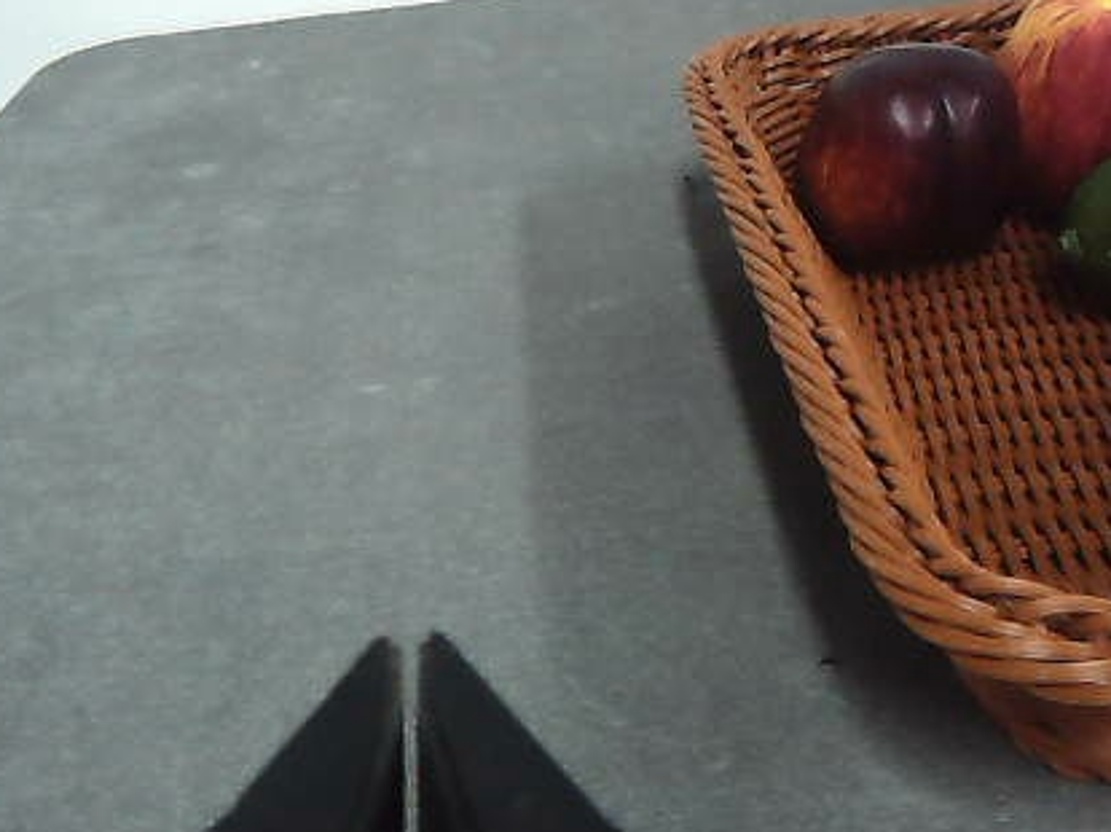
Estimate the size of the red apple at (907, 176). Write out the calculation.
True size ≈ 6.3 cm
Edge pixels: (907, 44), (907, 261)
Size in the image = 261 - 44 = 217 px
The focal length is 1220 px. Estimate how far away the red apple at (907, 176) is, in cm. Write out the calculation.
Distance = focal length * true size / size in the image = 1220 * 6.3 / 217 = 35.4 cm
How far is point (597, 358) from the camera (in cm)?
37.4
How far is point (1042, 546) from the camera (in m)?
0.270
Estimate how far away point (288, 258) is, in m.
0.458
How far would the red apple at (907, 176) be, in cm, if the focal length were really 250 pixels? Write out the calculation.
Distance = focal length * true size / size in the image = 250 * 6.3 / 217 = 7.3 cm
